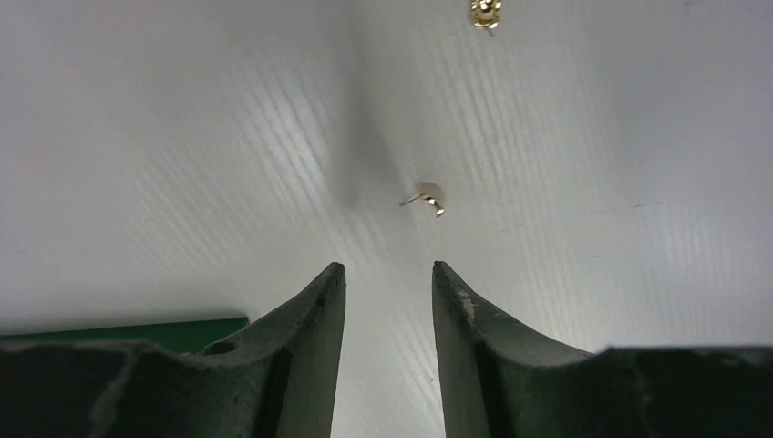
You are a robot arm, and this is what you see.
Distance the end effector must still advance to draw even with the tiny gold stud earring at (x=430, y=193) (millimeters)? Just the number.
34

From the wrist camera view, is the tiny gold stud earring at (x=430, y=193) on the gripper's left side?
No.

